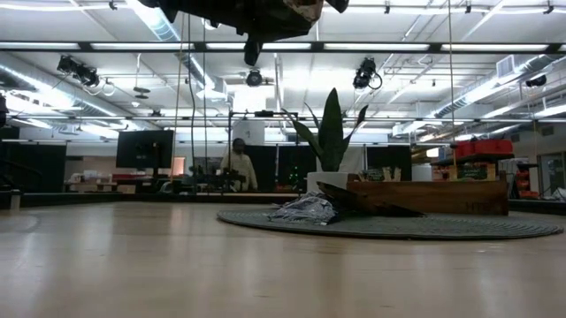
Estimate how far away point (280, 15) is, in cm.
40.0
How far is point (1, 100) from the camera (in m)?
0.408
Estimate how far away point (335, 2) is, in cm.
52.8
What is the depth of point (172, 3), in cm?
41.9
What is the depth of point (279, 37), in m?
0.434
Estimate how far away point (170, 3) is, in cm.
41.4
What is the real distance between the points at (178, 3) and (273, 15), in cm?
14.3
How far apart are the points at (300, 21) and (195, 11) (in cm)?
15.3
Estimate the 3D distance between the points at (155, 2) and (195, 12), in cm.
7.1
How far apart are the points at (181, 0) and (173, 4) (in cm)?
1.9
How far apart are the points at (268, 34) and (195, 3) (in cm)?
11.1
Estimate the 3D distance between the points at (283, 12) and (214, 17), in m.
0.102
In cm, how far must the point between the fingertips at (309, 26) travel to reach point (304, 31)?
1.1
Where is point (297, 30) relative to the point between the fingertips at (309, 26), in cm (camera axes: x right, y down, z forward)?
-1.8, 0.6, 0.1
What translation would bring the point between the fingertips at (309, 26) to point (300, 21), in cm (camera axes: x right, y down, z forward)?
-1.5, 0.0, -1.5
